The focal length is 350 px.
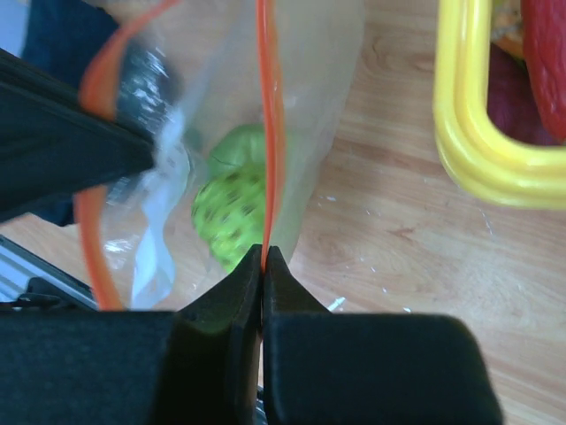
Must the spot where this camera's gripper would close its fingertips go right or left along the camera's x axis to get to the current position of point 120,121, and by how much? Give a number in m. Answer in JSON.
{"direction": "left", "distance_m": 0.059}

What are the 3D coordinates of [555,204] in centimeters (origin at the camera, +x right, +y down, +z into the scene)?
(6.9, -0.1, 8.5)

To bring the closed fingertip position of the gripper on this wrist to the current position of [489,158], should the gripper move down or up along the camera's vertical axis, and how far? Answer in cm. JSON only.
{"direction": "up", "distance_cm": 3.3}

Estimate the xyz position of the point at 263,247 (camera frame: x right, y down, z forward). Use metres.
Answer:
(-0.007, 0.015, 0.140)

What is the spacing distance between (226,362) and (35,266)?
56.3 cm

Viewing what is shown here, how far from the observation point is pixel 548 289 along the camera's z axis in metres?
0.277

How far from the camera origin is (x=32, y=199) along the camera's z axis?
0.129 m

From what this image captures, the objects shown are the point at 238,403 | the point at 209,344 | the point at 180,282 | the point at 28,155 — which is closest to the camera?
the point at 209,344

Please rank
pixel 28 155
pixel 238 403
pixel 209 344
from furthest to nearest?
1. pixel 28 155
2. pixel 238 403
3. pixel 209 344

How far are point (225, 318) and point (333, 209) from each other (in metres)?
0.278

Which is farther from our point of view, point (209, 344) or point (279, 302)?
point (279, 302)

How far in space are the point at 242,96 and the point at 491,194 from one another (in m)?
0.347

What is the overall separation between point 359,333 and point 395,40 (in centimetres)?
36.1

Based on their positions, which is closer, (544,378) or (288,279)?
(288,279)

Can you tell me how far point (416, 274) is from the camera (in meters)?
0.313

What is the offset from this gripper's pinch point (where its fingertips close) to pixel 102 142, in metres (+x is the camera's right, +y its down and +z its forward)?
(-0.063, -0.046, -0.016)

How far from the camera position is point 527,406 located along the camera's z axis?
278 mm

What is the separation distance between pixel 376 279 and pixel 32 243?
19.11 inches

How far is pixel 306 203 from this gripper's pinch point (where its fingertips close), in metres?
0.207

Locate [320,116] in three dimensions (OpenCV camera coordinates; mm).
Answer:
(40, -94, 344)

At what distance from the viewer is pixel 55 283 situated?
47.2 cm

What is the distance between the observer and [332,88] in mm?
349

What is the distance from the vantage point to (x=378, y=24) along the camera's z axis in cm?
33.6

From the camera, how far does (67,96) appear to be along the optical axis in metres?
0.126

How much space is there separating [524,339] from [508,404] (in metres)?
0.056

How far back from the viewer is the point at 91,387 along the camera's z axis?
0.029 m

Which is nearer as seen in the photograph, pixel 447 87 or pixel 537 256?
pixel 447 87
